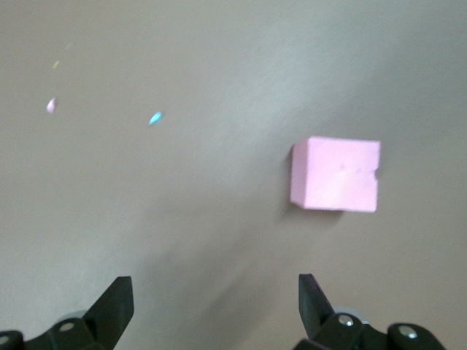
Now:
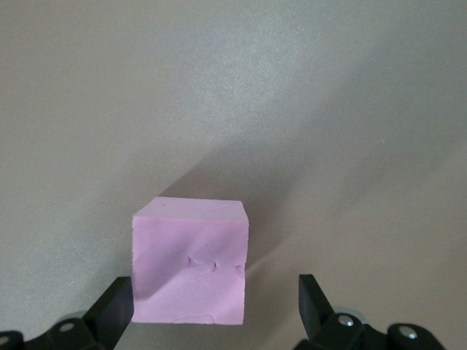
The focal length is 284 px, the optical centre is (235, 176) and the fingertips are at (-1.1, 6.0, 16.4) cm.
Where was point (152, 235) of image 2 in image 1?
[320, 149]
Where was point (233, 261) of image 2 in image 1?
[370, 167]
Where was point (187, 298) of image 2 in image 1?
[340, 190]
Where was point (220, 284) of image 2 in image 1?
[362, 182]
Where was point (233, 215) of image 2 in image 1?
[370, 141]
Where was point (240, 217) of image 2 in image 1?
[374, 141]
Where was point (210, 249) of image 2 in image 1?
[355, 159]
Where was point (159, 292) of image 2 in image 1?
[323, 186]
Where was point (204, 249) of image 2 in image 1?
[352, 159]
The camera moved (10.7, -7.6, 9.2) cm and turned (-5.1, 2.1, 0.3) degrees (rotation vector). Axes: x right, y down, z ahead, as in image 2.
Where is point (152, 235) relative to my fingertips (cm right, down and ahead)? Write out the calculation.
In image 1: (320, 149)
Lens distortion: small
With the camera's turn undone = (320, 149) rotated by (5.1, -2.1, -0.3) degrees = (310, 123)
Parallax in x = 310 − 152 = 158 px
Pixels from centre = 310 − 235 = 75 px
Depth = (focal length × move right − pixels from centre × move ahead) / parallax = (284 × 10.7 − 75 × 9.2) / 158 = (3038.8 − 690) / 158 = 2348.8 / 158 = 14.9 cm
Right of the camera = (x − centre x) × depth / focal length = (152 − 235) × 14.9 / 284 = -4.4 cm
Down from the camera = (y − centre y) × depth / focal length = (235 − 176) × 14.9 / 284 = 3.1 cm
Offset = (right, down, depth) − fingertips = (-4.4, 3.1, 14.9) − (-1.1, 6.0, 16.4) = (-3.3, -2.9, -1.5) cm
Between the fingers? no
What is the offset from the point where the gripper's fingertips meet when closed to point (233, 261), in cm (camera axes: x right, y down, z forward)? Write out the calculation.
In image 1: (370, 167)
Lens distortion: small
With the camera's turn undone = (370, 167) rotated by (5.1, -2.1, -0.3) degrees = (358, 141)
Parallax in x = 358 − 233 = 125 px
Pixels from centre = 358 − 235 = 123 px
Depth = (focal length × move right − pixels from centre × move ahead) / parallax = (284 × 10.7 − 123 × 9.2) / 125 = (3038.8 − 1131.6) / 125 = 1907.2 / 125 = 15.3 cm
Right of the camera = (x − centre x) × depth / focal length = (233 − 235) × 15.3 / 284 = -0.1 cm
Down from the camera = (y − centre y) × depth / focal length = (261 − 176) × 15.3 / 284 = 4.6 cm
Offset = (right, down, depth) − fingertips = (-0.1, 4.6, 15.3) − (-1.1, 6.0, 16.4) = (1.0, -1.4, -1.1) cm
Between the fingers? maybe
